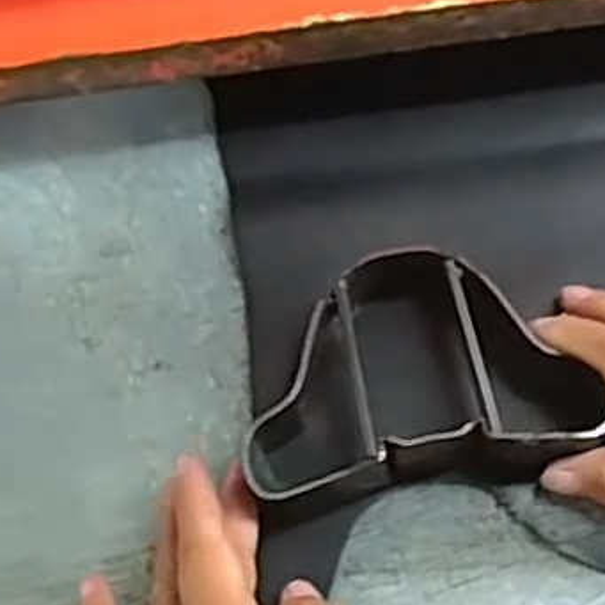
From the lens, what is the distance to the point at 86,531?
0.43m

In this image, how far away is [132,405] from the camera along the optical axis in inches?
17.89

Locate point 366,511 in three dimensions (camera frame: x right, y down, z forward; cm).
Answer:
(2.5, 8.4, 41.5)

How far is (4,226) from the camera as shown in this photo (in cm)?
50.1

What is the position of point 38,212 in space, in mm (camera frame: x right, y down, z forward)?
(-119, -40, 502)

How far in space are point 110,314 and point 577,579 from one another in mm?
230

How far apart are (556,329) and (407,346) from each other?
0.226ft

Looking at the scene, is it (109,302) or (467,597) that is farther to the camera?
(109,302)

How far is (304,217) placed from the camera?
19.23 inches

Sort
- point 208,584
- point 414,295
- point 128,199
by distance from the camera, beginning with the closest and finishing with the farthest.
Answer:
point 208,584 → point 414,295 → point 128,199

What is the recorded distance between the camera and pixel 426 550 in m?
0.40

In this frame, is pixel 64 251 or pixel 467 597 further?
pixel 64 251

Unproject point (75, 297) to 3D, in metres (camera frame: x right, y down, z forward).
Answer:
(-0.099, -0.001, 0.481)

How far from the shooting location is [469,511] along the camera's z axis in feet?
1.34

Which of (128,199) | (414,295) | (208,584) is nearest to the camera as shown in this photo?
(208,584)

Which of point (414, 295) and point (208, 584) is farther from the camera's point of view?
point (414, 295)

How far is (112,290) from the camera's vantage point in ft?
1.58

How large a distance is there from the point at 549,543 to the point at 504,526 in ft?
0.06

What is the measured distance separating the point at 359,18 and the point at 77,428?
20.9cm

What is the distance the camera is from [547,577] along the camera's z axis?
0.39 metres

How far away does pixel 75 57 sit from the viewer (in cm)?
46.3

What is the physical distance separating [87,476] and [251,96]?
19.6cm

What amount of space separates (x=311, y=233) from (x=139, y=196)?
0.269 ft
